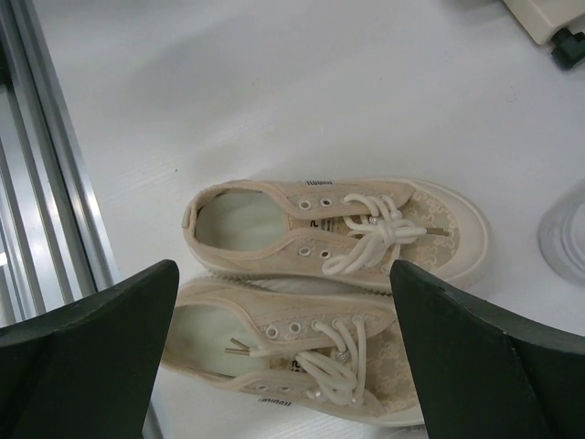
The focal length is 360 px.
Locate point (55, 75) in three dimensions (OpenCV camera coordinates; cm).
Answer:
(-27.0, -16.7, 40.3)

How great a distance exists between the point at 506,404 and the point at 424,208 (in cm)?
21.5

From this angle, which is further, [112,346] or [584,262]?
[584,262]

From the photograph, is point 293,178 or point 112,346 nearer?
point 112,346

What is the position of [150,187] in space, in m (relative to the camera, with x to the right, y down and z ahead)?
(-0.143, -0.035, 0.359)

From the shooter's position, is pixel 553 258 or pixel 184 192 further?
pixel 184 192

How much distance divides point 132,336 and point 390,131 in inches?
11.79

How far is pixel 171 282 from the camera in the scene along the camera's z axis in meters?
0.141

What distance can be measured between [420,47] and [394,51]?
0.026 m

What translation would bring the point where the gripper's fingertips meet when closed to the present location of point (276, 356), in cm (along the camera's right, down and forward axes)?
(-0.7, 7.1, 9.4)

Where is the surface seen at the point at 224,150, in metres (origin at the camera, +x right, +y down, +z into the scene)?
(-0.068, -0.072, 0.358)

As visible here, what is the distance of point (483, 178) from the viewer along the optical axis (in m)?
0.322

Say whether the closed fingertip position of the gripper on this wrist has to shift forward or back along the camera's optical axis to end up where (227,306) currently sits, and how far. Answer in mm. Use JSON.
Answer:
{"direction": "forward", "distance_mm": 100}

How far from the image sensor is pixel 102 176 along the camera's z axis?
368 millimetres

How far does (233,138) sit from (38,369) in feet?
1.026

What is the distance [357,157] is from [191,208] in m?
0.167

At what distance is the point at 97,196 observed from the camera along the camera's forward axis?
365 mm

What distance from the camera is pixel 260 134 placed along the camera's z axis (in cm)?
35.6

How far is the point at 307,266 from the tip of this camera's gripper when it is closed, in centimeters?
11.0

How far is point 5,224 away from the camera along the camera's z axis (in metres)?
0.368

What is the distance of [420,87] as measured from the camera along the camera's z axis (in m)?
0.347

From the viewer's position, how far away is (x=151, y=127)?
1.225 ft

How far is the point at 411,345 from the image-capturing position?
0.417 ft

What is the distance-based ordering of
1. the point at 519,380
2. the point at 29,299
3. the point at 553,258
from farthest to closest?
1. the point at 29,299
2. the point at 553,258
3. the point at 519,380

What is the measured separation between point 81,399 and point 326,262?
0.167 metres

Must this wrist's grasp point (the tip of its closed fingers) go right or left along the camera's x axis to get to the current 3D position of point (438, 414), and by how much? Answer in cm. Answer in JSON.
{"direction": "right", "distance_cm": 4.7}

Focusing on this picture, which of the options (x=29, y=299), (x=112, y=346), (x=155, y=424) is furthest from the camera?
(x=29, y=299)
